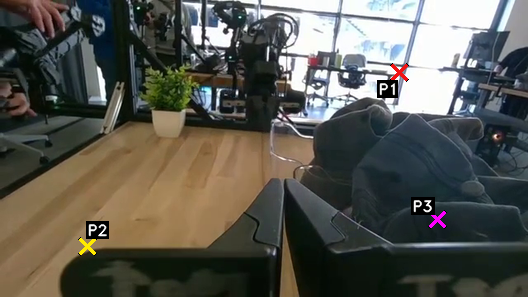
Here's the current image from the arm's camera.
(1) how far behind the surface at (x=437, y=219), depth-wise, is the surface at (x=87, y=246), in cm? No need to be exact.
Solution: 10
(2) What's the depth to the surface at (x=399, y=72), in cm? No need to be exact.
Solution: 406
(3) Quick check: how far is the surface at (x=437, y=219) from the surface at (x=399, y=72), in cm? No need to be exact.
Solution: 448
